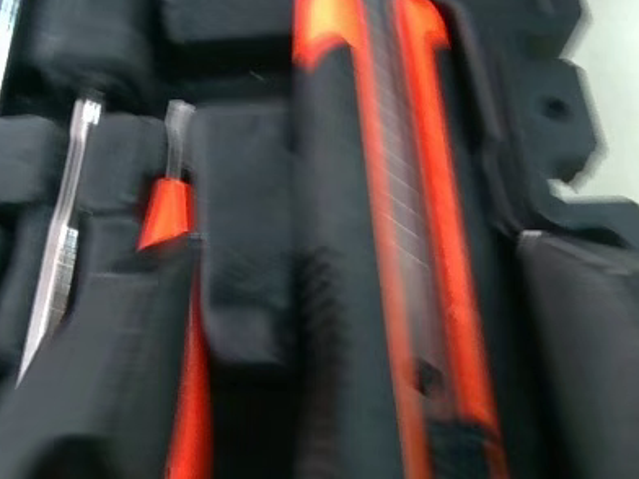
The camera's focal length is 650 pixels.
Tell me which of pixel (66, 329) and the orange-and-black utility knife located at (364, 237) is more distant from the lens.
orange-and-black utility knife located at (364, 237)
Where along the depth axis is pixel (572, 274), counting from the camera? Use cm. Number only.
9.2
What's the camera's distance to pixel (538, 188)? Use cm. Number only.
10.6
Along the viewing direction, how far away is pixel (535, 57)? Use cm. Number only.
11.8
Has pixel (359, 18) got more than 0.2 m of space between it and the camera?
no
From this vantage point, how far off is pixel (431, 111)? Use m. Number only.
0.116
